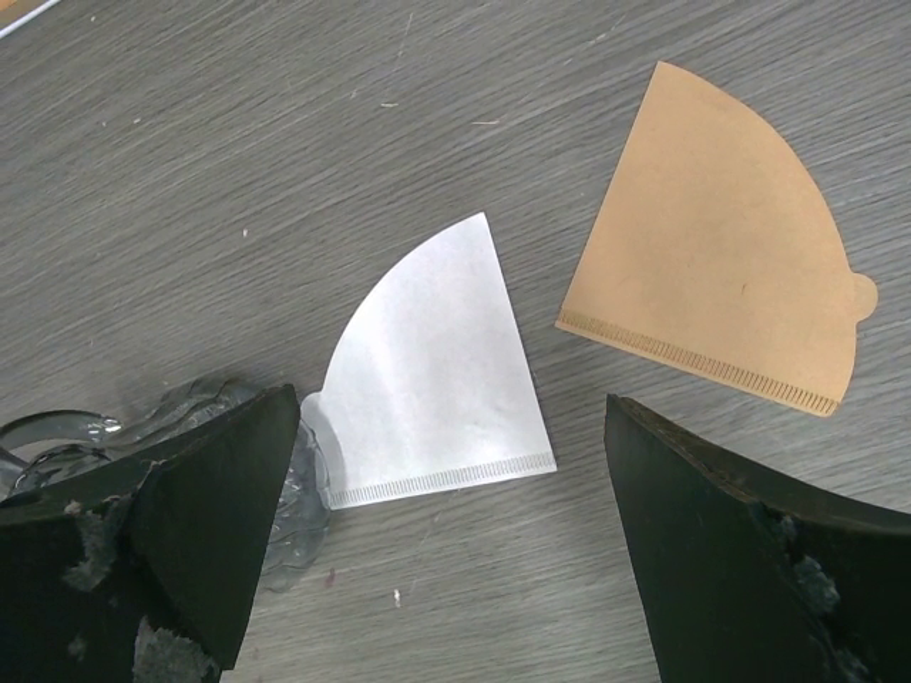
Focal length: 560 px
Relative to the TCP, is the brown paper filter at pixel (713, 273) off to the right?
Answer:
yes
Along the line the hand is pointing, how far ahead of the fingertips does the brown paper filter at pixel (713, 273) lie in mm? No need to be exact.
Answer:
85 mm
How far is the fingertip position from the white paper filter at pixel (424, 406) in mm? No need to be exact.
Answer:
110 mm
